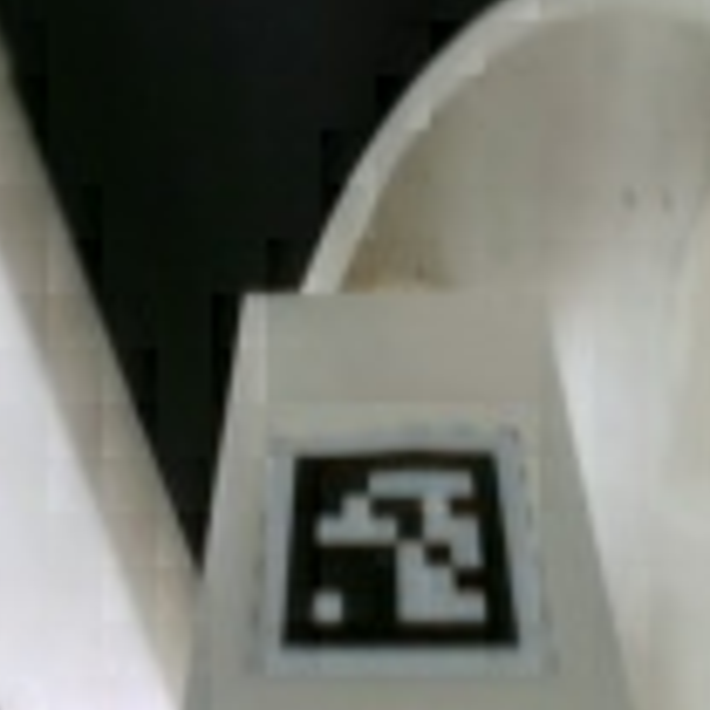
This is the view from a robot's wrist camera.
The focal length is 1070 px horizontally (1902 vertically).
1. How far does the camera sit from pixel (692, 303)?
A. 16.1 cm
B. 29.9 cm
A
2. i need the depth for pixel (706, 187)
A. 16.0 cm
B. 31.7 cm
A
3. Give the depth of pixel (617, 488) relative to the camera.
A. 9.9 cm
B. 5.9 cm
C. 16.6 cm
C
4. Distance, pixel (71, 139) to pixel (617, 139)?
A. 8.4 cm
B. 12.8 cm
C. 19.5 cm
D. 29.9 cm
A
5. In this picture, how far from the camera is pixel (617, 139)?
A. 24.7 cm
B. 59.8 cm
C. 38.4 cm
D. 15.9 cm
D
6. Camera-to-pixel (71, 139) range?
A. 8.4 cm
B. 16.9 cm
B
7. Depth reading at pixel (30, 112)?
A. 16.9 cm
B. 35.7 cm
A
8. How far does pixel (679, 249) lie from the point of view of this shot?
A. 10.8 cm
B. 16.3 cm
C. 24.4 cm
B
